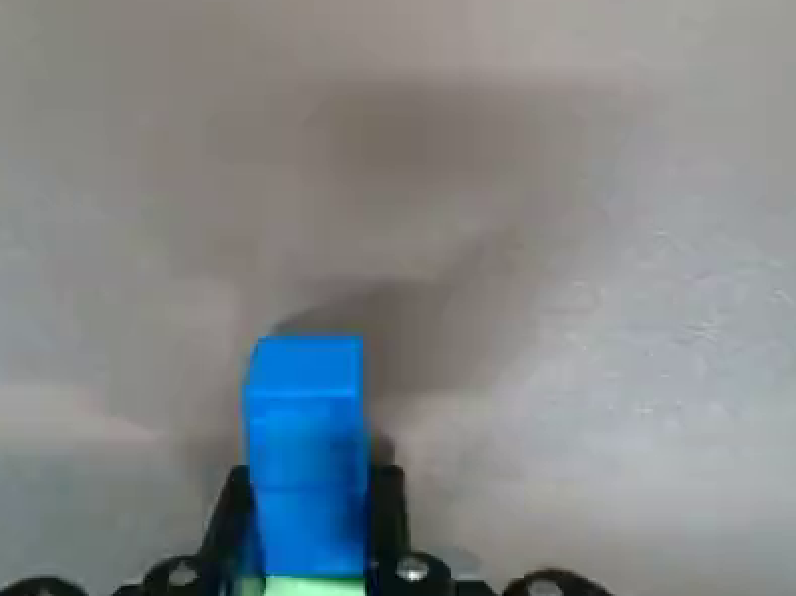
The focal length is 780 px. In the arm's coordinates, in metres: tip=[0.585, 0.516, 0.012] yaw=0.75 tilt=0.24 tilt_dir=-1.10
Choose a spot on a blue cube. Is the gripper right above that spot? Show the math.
Blue cube: at (303, 433)
Going straight down, the gripper lands at: (322, 499)
Offset right in the image ~ 0.000 m
Offset up in the image ~ 0.029 m
Image right, in the arm's axes = (cos(yaw), sin(yaw)) = (cos(0.75), sin(0.75)) = (0.732, 0.682)
Image up, in the arm's axes = (-sin(yaw), cos(yaw)) = (-0.682, 0.732)
Move = offset right * image right + offset up * image up = 0.000 * (0.732, 0.682) + 0.029 * (-0.682, 0.732) = (-0.020, 0.021) m
New position = tip + move = (0.585, 0.516) + (-0.020, 0.021) = (0.565, 0.537) m
Distance to move = sqrt((-0.020)**2 + 0.021**2) = 0.029 m
Lined up (within 0.02 m)? 0.029 >= 0.02, so no
